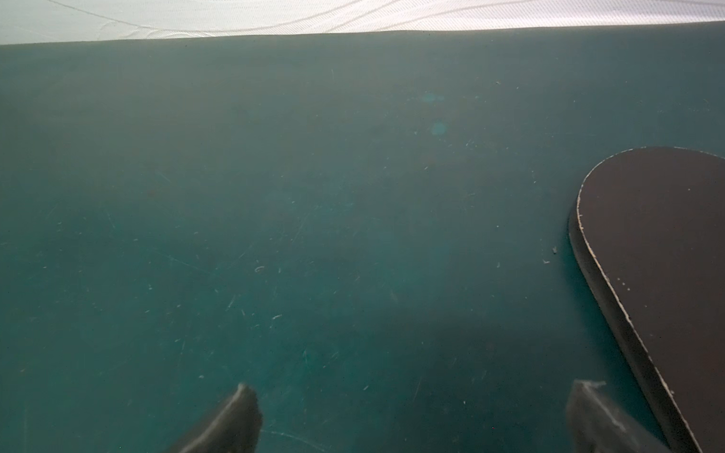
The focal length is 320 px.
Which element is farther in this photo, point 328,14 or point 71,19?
point 71,19

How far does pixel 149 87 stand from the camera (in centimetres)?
40.4

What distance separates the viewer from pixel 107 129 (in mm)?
363

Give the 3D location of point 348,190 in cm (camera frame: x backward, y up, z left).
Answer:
(-26.0, 2.7, 0.9)

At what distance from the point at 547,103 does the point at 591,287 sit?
0.19 metres

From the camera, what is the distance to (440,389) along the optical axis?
0.530ft

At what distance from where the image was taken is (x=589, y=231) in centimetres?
18.0

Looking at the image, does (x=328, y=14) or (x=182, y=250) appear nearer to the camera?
(x=182, y=250)

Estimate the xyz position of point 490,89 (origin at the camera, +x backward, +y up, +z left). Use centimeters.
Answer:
(-31.5, 13.2, -13.3)

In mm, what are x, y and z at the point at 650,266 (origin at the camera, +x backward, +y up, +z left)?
(-159, -21, -160)

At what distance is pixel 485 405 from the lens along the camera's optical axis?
0.15 meters

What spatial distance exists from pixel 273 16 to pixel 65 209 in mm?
309

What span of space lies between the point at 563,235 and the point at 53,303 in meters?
0.34

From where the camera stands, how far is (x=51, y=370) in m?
0.21

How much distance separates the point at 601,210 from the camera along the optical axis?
186mm

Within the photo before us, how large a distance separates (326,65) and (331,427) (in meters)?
0.35

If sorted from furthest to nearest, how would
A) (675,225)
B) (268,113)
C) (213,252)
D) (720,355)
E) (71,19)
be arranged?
(71,19) → (268,113) → (213,252) → (675,225) → (720,355)

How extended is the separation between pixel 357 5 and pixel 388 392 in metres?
0.41

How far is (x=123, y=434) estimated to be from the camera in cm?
17.9

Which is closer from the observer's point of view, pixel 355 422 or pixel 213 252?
pixel 355 422

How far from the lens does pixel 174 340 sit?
0.21 metres

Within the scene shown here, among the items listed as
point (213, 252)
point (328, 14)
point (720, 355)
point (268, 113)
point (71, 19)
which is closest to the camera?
point (720, 355)

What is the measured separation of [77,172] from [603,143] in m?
0.47
